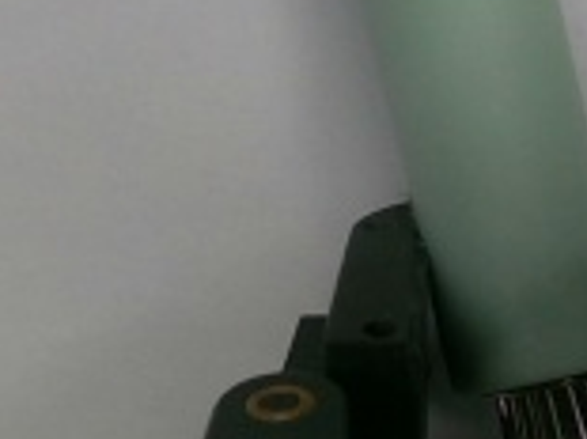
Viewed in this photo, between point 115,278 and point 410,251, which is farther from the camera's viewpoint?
point 115,278

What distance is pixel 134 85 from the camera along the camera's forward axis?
12.0cm

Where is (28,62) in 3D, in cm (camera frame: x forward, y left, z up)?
(12.2, 3.6, 2.2)

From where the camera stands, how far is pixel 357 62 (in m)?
0.116

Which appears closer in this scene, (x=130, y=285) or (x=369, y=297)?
(x=369, y=297)

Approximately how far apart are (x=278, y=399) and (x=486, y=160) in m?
0.030

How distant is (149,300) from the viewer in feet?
0.383

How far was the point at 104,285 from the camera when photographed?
0.118 m

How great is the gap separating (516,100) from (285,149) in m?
0.044

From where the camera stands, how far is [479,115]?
0.079 meters

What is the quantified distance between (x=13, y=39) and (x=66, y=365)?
46 millimetres

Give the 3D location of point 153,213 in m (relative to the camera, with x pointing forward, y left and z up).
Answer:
(0.118, 0.019, 0.001)

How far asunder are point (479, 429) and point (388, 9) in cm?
5.3

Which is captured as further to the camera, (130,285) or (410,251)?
(130,285)

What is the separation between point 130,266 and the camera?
4.62 inches

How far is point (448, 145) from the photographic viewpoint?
81mm

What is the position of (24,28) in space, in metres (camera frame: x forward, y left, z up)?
(0.123, 0.037, 0.027)

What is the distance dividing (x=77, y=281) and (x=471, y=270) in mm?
60

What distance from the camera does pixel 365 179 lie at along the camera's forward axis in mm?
114

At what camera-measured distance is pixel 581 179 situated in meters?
0.078
